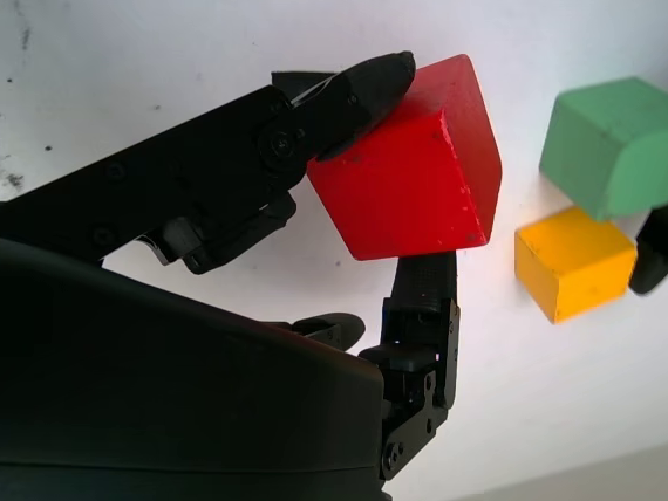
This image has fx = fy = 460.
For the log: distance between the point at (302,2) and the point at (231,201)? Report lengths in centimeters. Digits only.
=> 11.3
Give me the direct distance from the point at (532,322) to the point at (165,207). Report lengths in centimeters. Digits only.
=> 33.4
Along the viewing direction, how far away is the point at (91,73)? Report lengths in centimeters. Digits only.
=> 16.2
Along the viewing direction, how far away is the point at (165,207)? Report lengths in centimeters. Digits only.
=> 7.8
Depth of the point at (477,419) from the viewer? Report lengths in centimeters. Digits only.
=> 43.6
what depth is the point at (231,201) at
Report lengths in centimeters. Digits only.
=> 8.5
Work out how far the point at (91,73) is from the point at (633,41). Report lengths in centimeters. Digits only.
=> 23.4
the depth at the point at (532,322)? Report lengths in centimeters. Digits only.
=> 35.1
